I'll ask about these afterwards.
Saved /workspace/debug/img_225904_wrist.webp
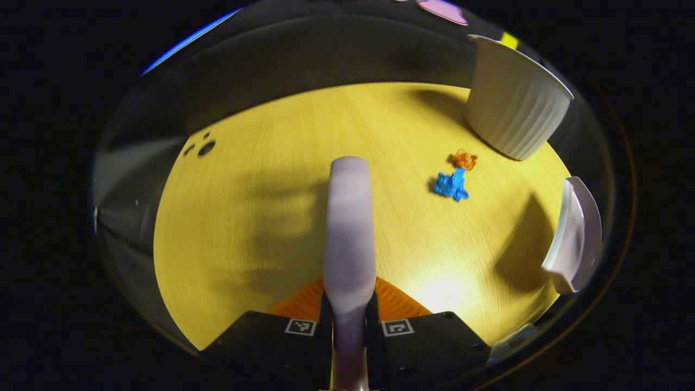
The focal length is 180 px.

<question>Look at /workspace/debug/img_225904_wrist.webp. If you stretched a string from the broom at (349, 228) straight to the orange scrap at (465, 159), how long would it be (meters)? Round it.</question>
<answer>0.24 meters</answer>
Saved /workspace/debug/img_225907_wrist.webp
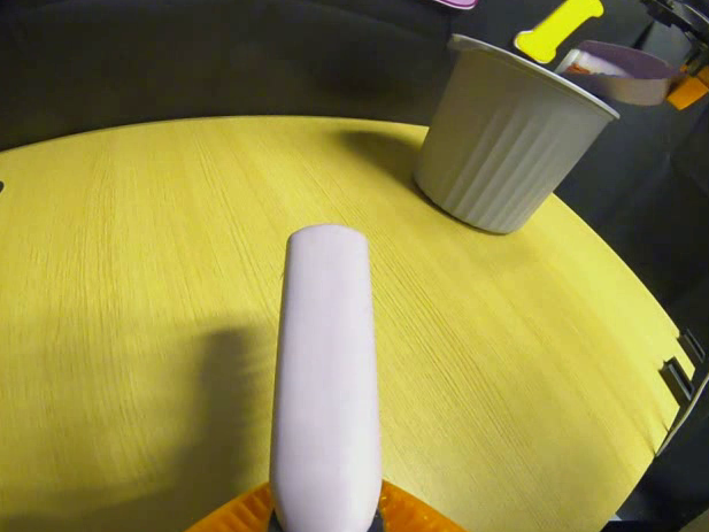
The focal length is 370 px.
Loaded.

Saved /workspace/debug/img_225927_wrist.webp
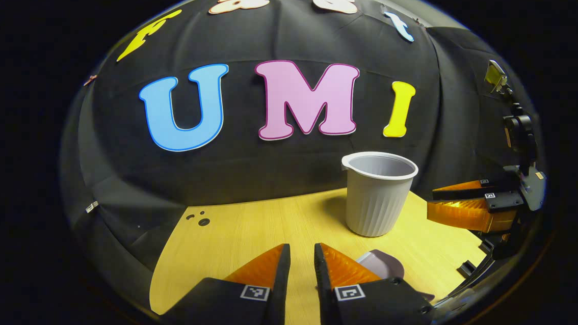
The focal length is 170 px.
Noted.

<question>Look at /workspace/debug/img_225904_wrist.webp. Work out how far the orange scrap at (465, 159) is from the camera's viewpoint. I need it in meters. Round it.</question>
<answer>0.23 meters</answer>
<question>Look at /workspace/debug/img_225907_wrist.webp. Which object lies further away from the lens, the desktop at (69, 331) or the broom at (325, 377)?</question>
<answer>The desktop</answer>
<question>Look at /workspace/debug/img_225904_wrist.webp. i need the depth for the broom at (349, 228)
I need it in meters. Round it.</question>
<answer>0.12 meters</answer>
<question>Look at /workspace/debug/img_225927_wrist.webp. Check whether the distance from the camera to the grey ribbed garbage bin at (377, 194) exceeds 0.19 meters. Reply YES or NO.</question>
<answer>YES</answer>
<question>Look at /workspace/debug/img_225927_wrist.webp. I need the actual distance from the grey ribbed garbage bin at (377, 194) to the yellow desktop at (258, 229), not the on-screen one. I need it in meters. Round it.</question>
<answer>0.39 meters</answer>
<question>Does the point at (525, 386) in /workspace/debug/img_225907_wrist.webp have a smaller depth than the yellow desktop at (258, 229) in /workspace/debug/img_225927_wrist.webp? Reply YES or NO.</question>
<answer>YES</answer>
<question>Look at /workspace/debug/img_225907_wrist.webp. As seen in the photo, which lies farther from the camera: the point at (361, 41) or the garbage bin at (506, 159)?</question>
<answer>The point at (361, 41)</answer>
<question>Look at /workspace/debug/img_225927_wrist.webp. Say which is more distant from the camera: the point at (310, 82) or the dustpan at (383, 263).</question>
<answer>The point at (310, 82)</answer>
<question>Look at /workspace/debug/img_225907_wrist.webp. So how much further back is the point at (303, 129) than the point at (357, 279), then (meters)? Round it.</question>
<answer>0.34 meters</answer>
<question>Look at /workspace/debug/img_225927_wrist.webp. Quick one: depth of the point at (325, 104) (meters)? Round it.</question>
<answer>0.52 meters</answer>
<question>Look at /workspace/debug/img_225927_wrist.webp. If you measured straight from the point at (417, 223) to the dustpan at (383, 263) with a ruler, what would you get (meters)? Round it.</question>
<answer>0.26 meters</answer>
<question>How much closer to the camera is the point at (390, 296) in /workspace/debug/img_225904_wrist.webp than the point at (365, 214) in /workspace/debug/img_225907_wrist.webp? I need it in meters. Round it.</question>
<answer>0.26 meters</answer>
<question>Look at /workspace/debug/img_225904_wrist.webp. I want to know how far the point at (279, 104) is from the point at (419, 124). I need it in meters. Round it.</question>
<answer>0.33 meters</answer>
